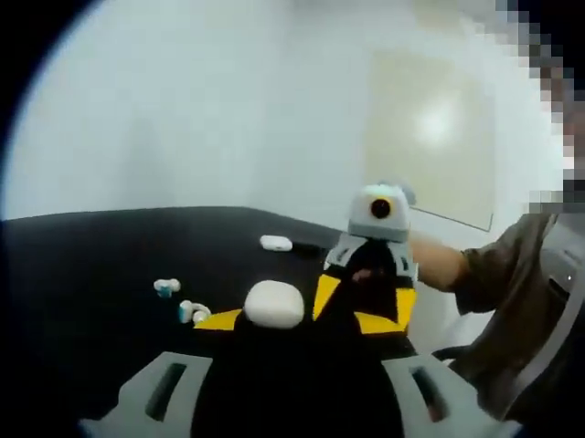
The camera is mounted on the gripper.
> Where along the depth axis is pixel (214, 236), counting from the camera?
35.9 centimeters
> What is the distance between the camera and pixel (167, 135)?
46.6 centimeters
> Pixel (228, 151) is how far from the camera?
71.5 centimeters
